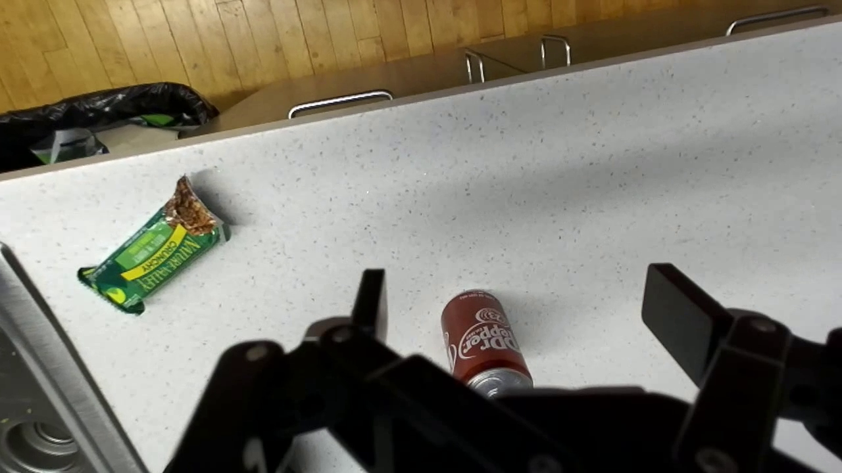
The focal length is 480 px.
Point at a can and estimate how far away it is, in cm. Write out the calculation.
Position in the image: (483, 336)
Edges: (449, 359), (513, 333)
Size in pixels = √((513 - 449)² + (359 - 333)²) = 69 px
Physical size ≈ 5.4 cm
Depth = focal length × physical size / size in pixels = 480 × 5.4 / 69 = 37.6 cm
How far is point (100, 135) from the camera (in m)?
0.739
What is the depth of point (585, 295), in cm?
43.7
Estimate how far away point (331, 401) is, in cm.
10.7
